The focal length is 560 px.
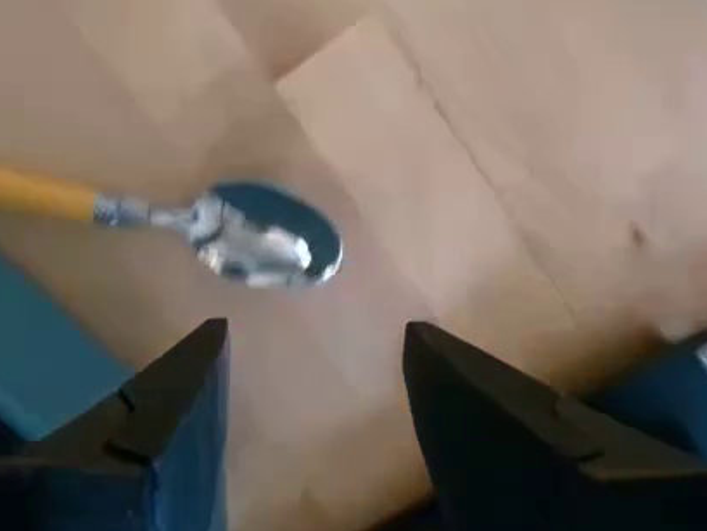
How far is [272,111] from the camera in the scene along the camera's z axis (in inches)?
8.32

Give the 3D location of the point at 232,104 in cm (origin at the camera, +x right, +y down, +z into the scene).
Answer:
(-4.7, -6.2, 20.9)

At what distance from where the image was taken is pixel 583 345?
0.832 ft

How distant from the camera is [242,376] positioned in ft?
0.801

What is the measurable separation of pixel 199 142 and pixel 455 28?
0.342ft

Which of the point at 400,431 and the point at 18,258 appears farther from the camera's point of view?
the point at 400,431

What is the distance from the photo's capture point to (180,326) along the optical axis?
9.23 inches

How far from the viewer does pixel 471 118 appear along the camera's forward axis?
0.722 ft

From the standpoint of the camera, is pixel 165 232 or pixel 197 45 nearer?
pixel 197 45

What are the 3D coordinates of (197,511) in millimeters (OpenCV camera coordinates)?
(-22, 35, 79)

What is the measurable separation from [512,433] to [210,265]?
0.173 meters

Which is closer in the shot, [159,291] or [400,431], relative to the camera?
[159,291]

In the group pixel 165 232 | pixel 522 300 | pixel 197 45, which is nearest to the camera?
pixel 197 45

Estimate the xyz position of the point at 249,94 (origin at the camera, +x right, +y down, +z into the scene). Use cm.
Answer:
(-4.0, -6.5, 20.8)

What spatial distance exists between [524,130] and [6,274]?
0.695 feet

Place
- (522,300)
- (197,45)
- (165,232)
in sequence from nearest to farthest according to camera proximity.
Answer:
1. (197,45)
2. (165,232)
3. (522,300)

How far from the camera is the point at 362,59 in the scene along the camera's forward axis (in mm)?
209

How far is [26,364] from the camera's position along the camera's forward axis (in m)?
0.175

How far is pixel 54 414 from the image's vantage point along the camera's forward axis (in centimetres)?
16.7

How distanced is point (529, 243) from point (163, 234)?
0.149 m

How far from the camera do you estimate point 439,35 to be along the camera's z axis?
0.687ft

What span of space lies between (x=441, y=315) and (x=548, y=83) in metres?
0.099

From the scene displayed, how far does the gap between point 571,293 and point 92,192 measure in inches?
7.83
